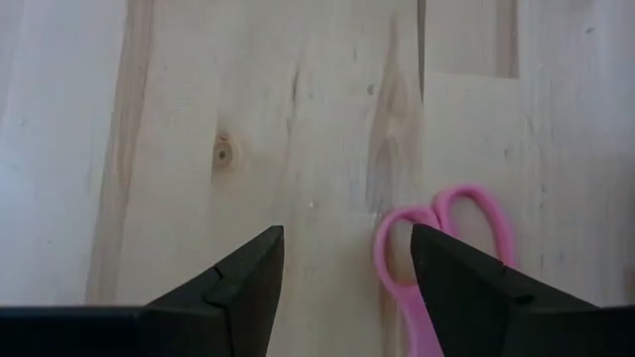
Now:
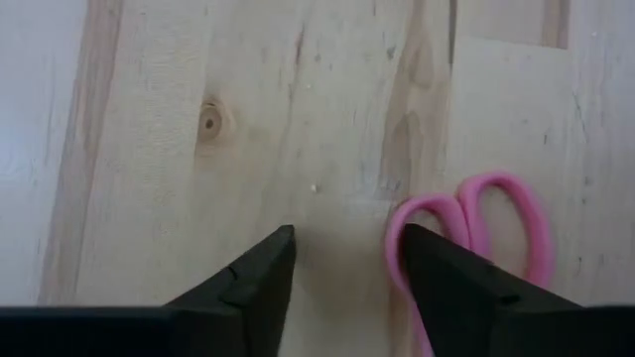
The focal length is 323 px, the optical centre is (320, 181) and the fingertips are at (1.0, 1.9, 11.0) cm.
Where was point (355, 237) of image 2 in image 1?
[348, 245]
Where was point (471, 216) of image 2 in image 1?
[445, 223]
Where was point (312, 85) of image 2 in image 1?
[306, 119]
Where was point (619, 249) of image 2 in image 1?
[574, 246]
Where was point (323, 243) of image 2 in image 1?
[320, 251]
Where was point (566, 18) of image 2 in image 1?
[515, 54]
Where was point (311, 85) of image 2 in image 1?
[305, 119]
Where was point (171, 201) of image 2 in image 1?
[192, 220]
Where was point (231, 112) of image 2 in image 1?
[240, 144]
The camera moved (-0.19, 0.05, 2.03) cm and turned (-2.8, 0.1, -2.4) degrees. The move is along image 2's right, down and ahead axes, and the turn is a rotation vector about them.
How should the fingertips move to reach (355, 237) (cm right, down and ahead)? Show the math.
Same point in image 1: (348, 245)
Lens distortion: small
Without the rotation = (348, 245) rotated by (2.8, -0.1, 2.4) degrees = (345, 230)
Parallax in x = 345 - 355 = -10 px
Pixels from centre = 345 - 320 = 25 px
Depth = (focal length · move right - pixels from centre · move ahead) / parallax = (323 · (-0.19) - 25 · 2.03) / (-10) = (-61.37 - 50.75) / (-10) = -112.12 / (-10) = 11.2 cm
Right of the camera = (x - centre x) · depth / focal length = (355 - 320) · 11.2 / 323 = 1.2 cm
Down from the camera = (y - centre y) · depth / focal length = (237 - 181) · 11.2 / 323 = 1.9 cm
From the fingertips = (right, down, depth) - fingertips = (1.2, 1.9, 11.2) - (1.0, 1.9, 11.0) = (0.2, 0.0, 0.2) cm
Between the fingers? yes
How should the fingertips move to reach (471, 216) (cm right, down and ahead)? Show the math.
Same point in image 1: (445, 223)
Lens distortion: small
Without the rotation = (445, 223) rotated by (2.8, -0.1, 2.4) degrees = (442, 212)
Parallax in x = 442 - 471 = -29 px
Pixels from centre = 442 - 320 = 122 px
Depth = (focal length · move right - pixels from centre · move ahead) / parallax = (323 · (-0.19) - 122 · 2.03) / (-29) = (-61.37 - 247.66) / (-29) = -309.03 / (-29) = 10.7 cm
Right of the camera = (x - centre x) · depth / focal length = (471 - 320) · 10.7 / 323 = 5.0 cm
Down from the camera = (y - centre y) · depth / focal length = (216 - 181) · 10.7 / 323 = 1.2 cm
From the fingertips = (right, down, depth) - fingertips = (5.0, 1.2, 10.7) - (1.0, 1.9, 11.0) = (4.0, -0.7, -0.3) cm
Between the fingers? maybe
